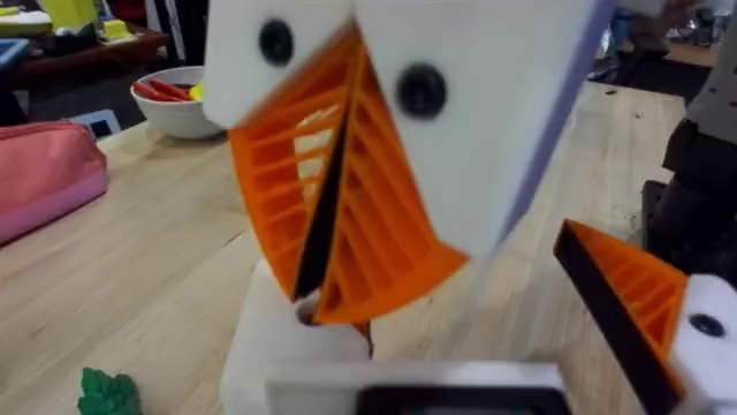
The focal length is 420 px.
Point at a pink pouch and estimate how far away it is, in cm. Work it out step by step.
Position in the image: (45, 173)
Edge pixels: (54, 121), (54, 219)
Span in the image = 219 - 121 = 98 px
True span ≈ 11.2 cm
Distance from the camera = focal length · true span / span in the image = 420 · 11.2 / 98 = 48.0 cm
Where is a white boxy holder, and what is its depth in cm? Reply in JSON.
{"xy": [275, 346], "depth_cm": 11.6}
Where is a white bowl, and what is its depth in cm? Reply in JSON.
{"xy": [179, 106], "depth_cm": 54.4}
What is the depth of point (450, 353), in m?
0.332
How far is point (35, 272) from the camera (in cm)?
39.3
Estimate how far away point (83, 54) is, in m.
1.280
